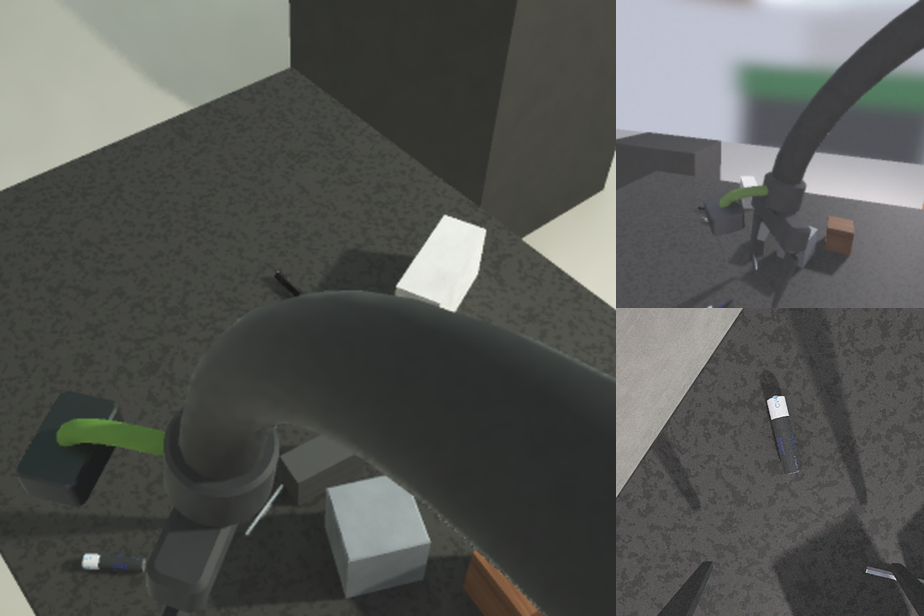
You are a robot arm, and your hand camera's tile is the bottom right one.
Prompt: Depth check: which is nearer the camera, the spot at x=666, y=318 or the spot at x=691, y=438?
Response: spot at x=691, y=438

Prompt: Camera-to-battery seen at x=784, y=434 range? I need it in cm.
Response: 13.7

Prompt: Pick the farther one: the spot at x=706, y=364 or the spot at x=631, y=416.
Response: spot at x=631, y=416

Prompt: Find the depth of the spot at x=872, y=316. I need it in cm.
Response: 14.0

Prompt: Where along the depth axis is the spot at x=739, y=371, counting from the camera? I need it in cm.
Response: 14.5

